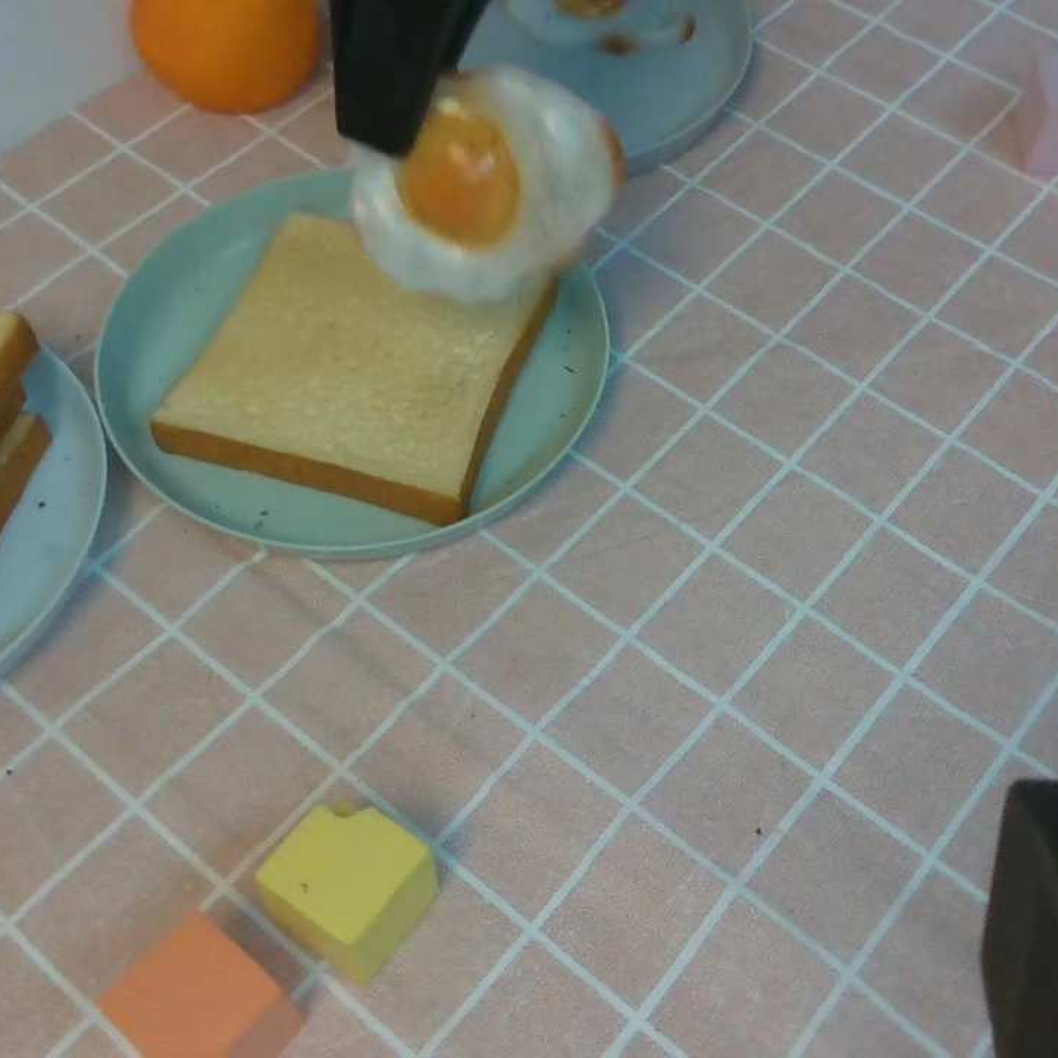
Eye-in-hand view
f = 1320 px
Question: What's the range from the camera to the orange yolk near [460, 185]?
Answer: 0.410 m

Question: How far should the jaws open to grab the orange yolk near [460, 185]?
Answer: 0.037 m

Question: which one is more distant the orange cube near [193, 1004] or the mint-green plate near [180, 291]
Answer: the mint-green plate

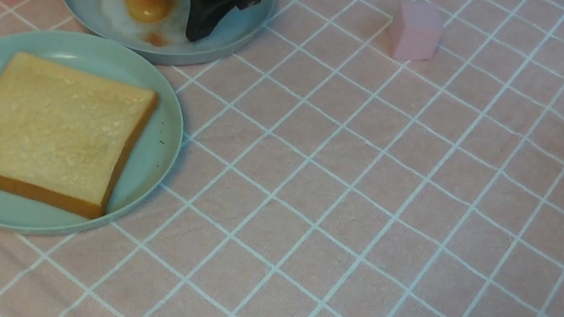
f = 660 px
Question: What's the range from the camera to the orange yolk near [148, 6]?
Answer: 0.565 m

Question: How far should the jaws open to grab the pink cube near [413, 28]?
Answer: 0.043 m

